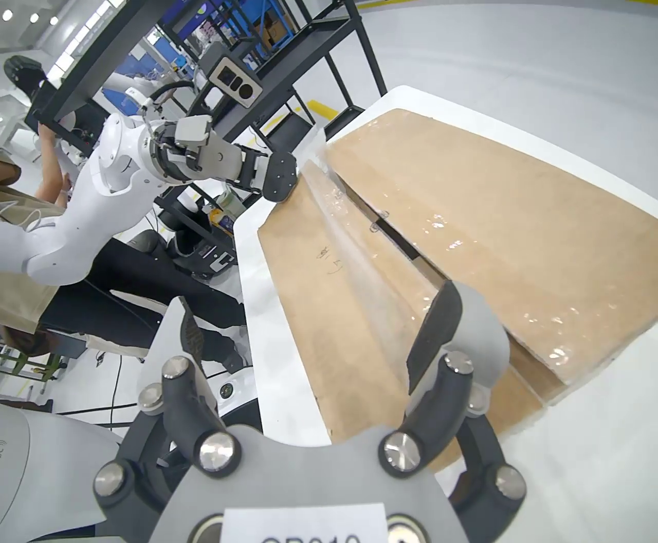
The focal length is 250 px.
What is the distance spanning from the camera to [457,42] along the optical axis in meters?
1.61

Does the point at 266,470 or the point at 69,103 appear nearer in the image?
the point at 266,470

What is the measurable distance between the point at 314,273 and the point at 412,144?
0.17m

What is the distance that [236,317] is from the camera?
41.73 inches

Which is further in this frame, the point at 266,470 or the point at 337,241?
the point at 337,241

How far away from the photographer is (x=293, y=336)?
0.715 ft

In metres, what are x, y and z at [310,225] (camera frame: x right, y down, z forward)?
(-0.012, -0.045, 0.269)

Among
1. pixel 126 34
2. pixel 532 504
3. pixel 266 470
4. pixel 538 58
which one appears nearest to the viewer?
pixel 266 470

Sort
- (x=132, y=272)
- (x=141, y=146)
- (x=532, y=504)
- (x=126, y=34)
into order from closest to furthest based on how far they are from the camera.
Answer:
(x=532, y=504), (x=141, y=146), (x=126, y=34), (x=132, y=272)

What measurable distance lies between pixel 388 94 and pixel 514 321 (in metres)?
0.70

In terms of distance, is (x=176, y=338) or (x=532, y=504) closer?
(x=176, y=338)

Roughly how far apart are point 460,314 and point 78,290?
85.9cm

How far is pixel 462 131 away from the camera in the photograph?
0.739 feet

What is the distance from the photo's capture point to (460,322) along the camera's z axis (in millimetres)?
78

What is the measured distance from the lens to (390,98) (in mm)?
612

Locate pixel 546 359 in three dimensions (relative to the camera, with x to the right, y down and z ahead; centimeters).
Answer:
(10.7, 4.3, 11.1)

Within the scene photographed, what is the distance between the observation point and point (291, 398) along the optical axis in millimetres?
378

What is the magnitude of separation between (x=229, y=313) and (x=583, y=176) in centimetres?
107.4

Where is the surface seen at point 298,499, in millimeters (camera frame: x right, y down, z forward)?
(-5, 47, 50)

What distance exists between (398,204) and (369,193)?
0.112 feet

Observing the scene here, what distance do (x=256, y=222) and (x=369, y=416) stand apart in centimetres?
55.7

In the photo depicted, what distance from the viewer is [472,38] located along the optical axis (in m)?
1.56

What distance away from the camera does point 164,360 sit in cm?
8.5
